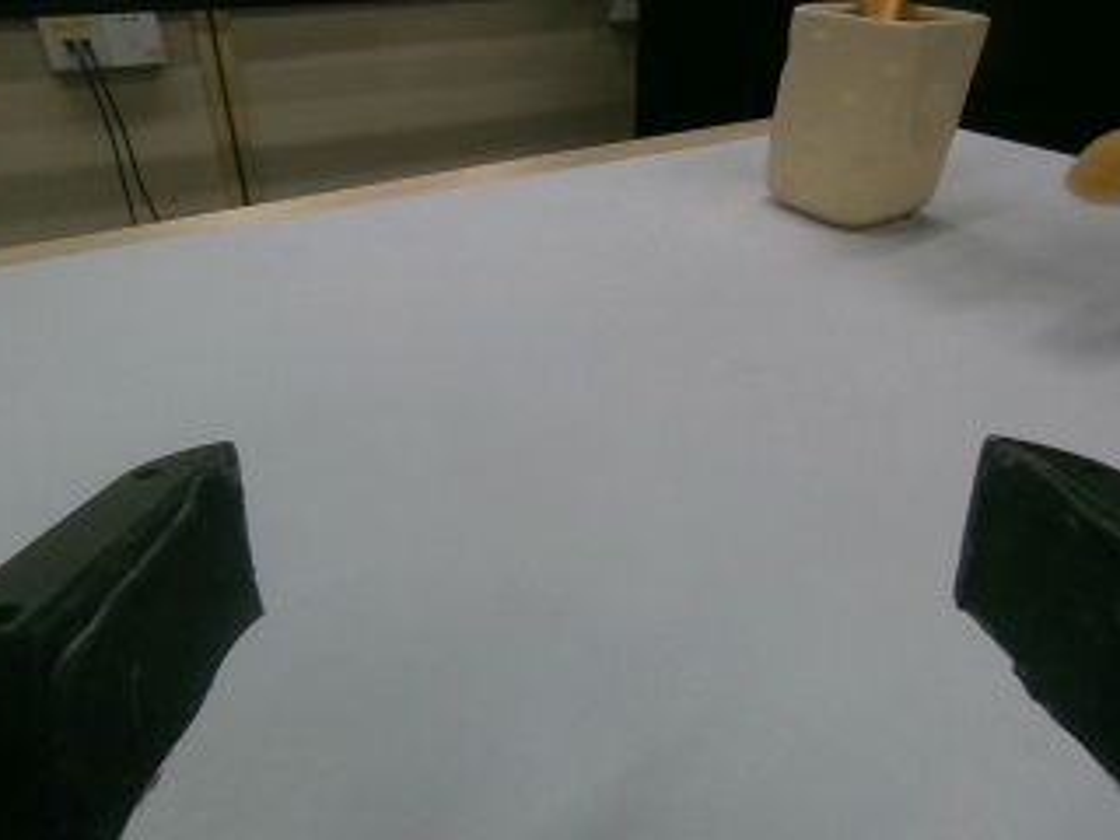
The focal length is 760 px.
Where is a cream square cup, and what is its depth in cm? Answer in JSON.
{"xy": [876, 78], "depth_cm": 38.8}
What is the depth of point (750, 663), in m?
0.190
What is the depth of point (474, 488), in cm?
24.4
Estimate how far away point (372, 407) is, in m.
0.282
